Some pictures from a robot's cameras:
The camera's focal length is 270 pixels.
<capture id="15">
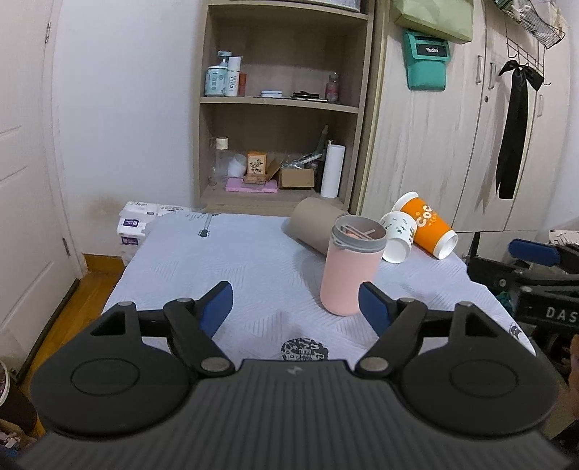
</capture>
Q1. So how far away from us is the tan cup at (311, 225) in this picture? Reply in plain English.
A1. I'd estimate 16.8 inches.

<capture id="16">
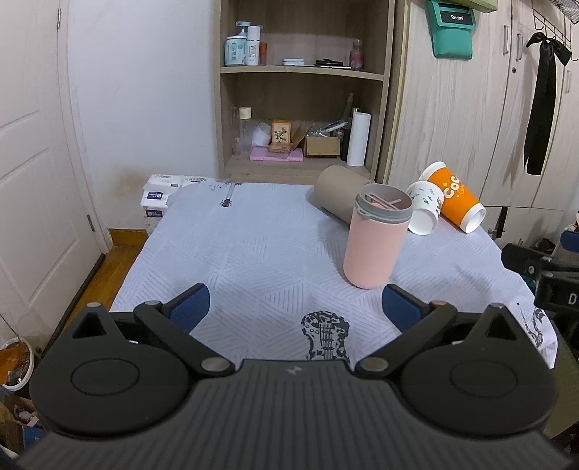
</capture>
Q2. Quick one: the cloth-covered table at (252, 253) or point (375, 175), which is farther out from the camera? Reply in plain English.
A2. Point (375, 175), by depth.

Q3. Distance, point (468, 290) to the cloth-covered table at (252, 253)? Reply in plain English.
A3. Approximately 12.0 inches.

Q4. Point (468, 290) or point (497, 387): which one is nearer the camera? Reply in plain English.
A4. Point (497, 387) is nearer.

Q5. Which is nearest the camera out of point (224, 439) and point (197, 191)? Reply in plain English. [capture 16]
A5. Pretty sure it's point (224, 439).

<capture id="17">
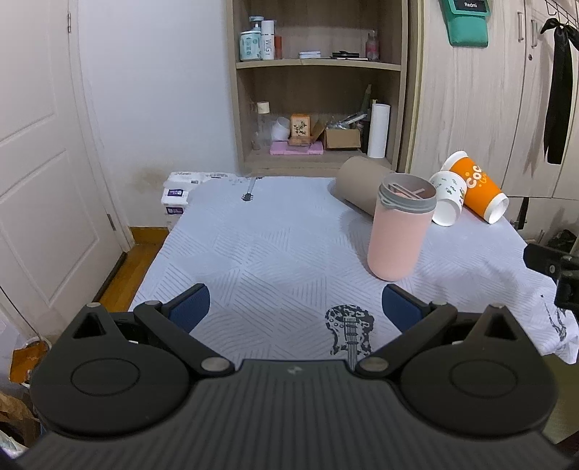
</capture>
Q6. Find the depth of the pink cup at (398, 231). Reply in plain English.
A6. Its depth is about 10.0 inches.

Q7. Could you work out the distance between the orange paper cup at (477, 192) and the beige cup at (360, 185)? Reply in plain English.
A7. The distance is about 8.9 inches.

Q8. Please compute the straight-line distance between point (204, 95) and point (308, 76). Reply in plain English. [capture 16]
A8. 17.2 inches or so.

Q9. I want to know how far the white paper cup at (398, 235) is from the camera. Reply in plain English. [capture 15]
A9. Estimated at 16.6 inches.

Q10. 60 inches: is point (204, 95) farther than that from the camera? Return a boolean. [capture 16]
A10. false

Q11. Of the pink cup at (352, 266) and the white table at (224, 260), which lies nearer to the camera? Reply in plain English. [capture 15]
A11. Closer: the pink cup

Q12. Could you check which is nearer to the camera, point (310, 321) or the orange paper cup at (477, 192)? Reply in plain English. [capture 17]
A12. Point (310, 321) is closer.

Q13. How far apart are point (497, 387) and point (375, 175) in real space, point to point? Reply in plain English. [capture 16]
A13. Approximately 33.1 inches.

